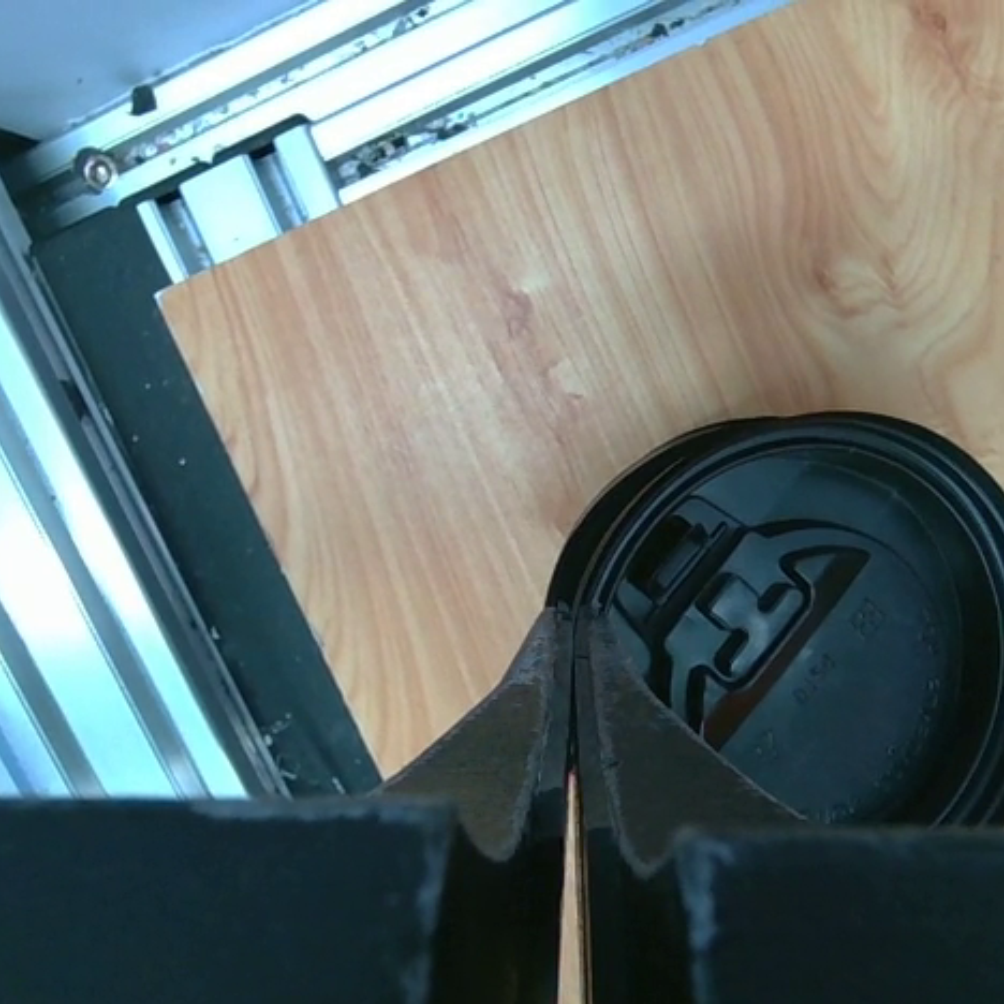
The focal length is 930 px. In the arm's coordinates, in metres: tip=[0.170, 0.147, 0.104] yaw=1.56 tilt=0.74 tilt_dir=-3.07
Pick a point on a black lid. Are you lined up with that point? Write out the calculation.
Black lid: pixel (803, 556)
Going straight down, the gripper lands at: (600, 532)
Gap right in the image ~ 0.040 m
Gap up in the image ~ 0.008 m, after correcting for the viewing angle (in raw pixels, the point is below the landing spot)
Image right, in the arm's axes = (cos(yaw), sin(yaw)) = (cos(1.56), sin(1.56)) = (0.011, 1.000)
Image up, in the arm's axes = (-sin(yaw), cos(yaw)) = (-1.000, 0.011)
Move = gap right * image right + gap up * image up = 0.040 * (0.011, 1.000) + 0.008 * (-1.000, 0.011) = (-0.008, 0.040) m
Target = tip + move = (0.170, 0.147) + (-0.008, 0.040) = (0.162, 0.187) m
Length of the move = sqrt((-0.008)**2 + 0.040**2) = 0.041 m
Lined up (within 0.02 m)? 0.041 >= 0.02, so no
